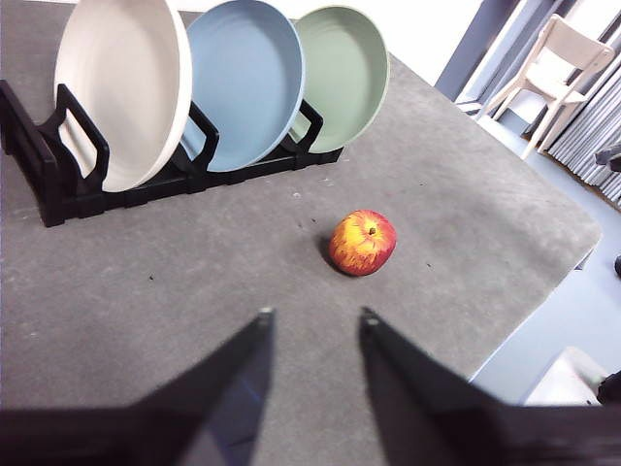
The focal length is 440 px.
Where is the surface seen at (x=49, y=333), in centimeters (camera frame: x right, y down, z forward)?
(-20.8, 7.7, 34.3)

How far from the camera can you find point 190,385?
0.284 ft

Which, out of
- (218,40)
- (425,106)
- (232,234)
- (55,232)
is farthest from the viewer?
(425,106)

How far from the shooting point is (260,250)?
1.589ft

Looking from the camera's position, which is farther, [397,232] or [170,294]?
[397,232]

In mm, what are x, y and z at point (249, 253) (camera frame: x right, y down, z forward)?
(-73, 22, 476)

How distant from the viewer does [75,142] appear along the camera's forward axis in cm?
45.7

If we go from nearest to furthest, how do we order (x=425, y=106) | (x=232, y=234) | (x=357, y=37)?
(x=232, y=234)
(x=357, y=37)
(x=425, y=106)

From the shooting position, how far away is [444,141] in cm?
87.2

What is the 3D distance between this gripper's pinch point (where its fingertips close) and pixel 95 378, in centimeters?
27.5

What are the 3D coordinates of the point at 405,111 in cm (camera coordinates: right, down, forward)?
(17.8, -25.0, 89.8)

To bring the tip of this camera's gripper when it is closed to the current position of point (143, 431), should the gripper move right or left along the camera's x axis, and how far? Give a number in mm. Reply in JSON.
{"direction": "left", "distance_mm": 21}

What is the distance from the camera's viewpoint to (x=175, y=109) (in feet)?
1.257

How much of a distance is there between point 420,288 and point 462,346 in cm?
8.2

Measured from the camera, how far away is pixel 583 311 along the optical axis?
2126 millimetres

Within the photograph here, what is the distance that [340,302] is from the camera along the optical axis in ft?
1.571

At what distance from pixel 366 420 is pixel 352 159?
412 mm

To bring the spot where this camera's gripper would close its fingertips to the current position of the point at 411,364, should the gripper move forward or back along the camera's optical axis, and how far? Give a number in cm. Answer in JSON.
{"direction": "back", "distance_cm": 3.8}

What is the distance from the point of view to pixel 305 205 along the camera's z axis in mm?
573

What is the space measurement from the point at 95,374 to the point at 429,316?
1.153 feet

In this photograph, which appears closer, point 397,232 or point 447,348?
point 447,348

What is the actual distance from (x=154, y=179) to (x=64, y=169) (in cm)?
8.5

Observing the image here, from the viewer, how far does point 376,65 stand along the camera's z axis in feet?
1.903

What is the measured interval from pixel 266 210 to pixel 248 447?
441 millimetres

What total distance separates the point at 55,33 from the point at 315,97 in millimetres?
372

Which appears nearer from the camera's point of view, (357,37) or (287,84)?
(287,84)

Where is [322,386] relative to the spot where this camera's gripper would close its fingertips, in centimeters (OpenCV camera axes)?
(0.5, 11.2, 26.8)
